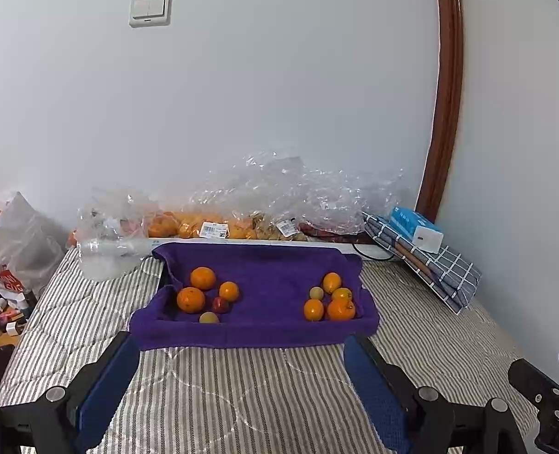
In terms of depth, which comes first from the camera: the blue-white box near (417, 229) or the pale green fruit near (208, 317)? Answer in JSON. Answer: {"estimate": "pale green fruit"}
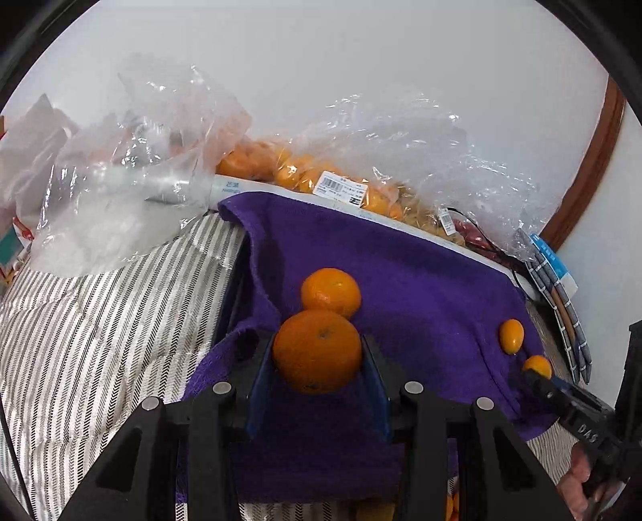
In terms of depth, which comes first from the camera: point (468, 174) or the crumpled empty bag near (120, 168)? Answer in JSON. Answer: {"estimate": "crumpled empty bag near (120, 168)"}
